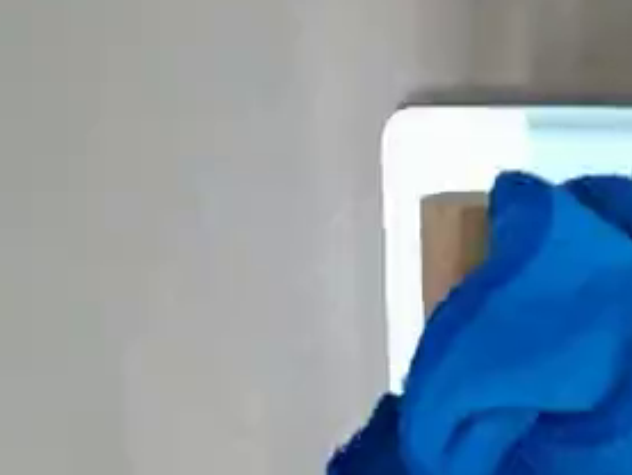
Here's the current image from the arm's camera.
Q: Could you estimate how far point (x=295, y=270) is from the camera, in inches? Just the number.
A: 12.5
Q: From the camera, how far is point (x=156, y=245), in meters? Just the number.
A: 0.329
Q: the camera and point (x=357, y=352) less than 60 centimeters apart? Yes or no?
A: yes
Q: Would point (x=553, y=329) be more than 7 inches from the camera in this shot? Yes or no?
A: no
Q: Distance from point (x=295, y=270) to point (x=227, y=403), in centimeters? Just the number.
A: 6.0
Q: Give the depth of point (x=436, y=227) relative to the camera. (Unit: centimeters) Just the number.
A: 18.6
